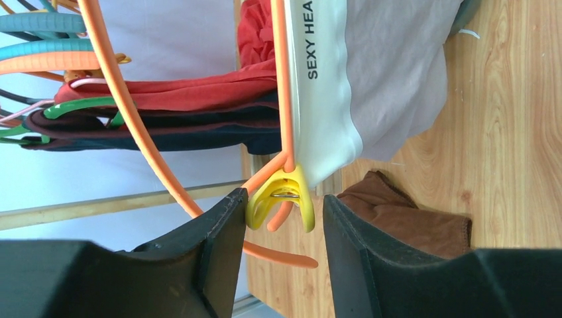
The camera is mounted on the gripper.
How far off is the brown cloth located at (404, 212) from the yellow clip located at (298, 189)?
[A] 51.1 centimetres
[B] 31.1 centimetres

B

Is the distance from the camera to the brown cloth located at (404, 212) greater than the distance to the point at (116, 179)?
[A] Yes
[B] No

B

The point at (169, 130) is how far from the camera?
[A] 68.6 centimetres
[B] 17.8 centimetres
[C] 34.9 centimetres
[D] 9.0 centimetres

C

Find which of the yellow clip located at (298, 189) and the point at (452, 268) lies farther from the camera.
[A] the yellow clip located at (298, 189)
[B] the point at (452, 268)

A

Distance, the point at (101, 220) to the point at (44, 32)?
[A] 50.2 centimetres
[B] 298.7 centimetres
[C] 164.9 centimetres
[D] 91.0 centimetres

A

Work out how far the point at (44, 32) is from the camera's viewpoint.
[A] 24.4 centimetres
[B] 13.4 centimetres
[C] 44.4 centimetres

A

